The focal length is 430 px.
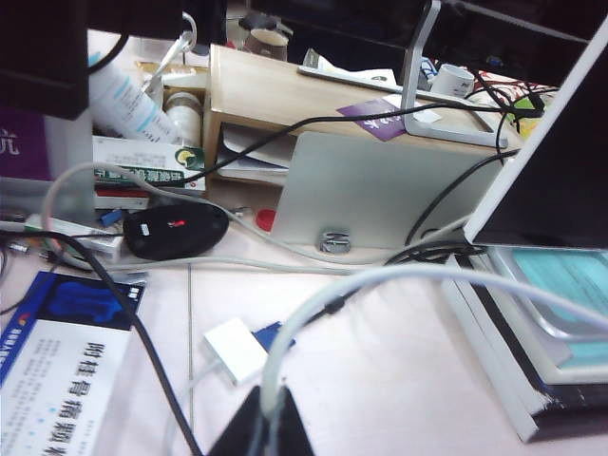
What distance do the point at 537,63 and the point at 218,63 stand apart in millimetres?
438

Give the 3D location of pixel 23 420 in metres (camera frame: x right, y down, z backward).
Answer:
(-0.204, 0.135, -0.303)

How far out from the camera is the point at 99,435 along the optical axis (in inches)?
12.91

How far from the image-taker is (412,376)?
17.93 inches

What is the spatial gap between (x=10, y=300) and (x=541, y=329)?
497 mm

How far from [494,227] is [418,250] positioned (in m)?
0.234

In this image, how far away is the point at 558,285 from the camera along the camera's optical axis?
1.579 ft

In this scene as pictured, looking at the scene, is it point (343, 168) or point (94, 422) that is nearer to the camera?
point (94, 422)

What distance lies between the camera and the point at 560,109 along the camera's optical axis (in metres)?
0.278

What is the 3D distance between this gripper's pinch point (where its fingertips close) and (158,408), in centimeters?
30.7

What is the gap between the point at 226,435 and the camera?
0.261 ft

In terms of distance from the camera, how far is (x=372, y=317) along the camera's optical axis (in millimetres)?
502

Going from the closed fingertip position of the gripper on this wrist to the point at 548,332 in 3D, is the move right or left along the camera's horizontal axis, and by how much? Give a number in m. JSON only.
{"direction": "right", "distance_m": 0.241}

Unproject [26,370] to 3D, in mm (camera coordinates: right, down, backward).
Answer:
(-217, 108, -329)

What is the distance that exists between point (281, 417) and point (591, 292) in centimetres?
51.9

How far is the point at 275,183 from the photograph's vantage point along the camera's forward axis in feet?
1.802

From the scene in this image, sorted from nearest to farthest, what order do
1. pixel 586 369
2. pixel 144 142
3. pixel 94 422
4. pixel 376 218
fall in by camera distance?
pixel 94 422, pixel 586 369, pixel 144 142, pixel 376 218

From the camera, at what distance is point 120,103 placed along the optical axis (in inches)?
19.07

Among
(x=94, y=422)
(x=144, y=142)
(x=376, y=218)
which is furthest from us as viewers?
(x=376, y=218)

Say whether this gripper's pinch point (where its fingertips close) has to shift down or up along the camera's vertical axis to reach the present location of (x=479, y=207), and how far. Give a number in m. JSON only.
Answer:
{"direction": "up", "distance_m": 0.055}

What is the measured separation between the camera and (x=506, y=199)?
0.324 m

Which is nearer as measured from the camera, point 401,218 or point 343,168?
point 343,168

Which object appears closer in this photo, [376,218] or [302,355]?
[302,355]

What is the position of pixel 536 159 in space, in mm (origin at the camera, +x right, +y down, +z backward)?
(155, -49, -301)

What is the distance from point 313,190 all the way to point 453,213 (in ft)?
0.655

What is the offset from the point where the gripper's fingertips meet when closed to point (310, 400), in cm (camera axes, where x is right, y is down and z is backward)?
(0.7, 12.1, -30.6)

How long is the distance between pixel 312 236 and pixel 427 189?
157 mm
